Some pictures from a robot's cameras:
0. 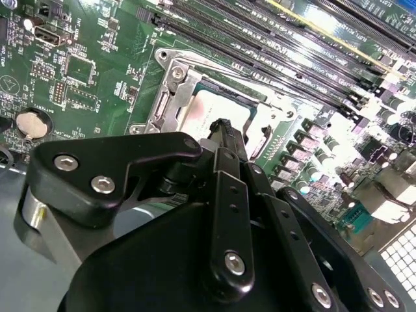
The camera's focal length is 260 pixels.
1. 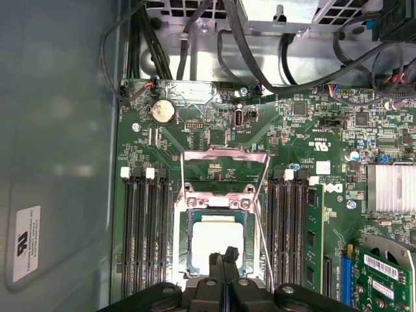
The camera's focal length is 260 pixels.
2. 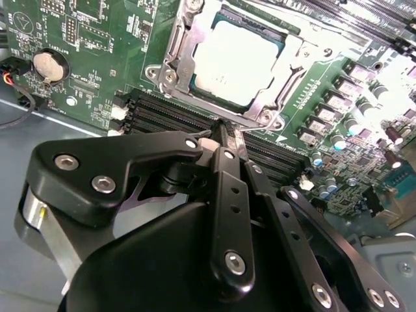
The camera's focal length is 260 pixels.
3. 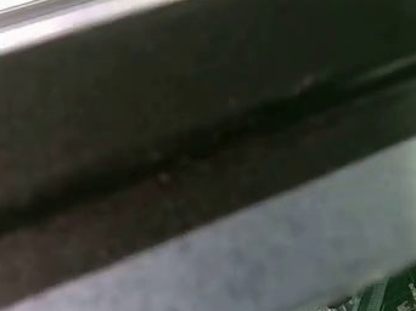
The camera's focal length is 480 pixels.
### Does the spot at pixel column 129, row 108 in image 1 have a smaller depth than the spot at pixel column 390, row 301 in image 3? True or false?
False.

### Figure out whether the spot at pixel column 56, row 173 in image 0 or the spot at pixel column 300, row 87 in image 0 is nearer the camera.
spot at pixel column 56, row 173 in image 0

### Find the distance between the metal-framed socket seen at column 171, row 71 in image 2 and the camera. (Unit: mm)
164

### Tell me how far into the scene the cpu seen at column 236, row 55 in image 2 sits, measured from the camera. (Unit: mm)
151

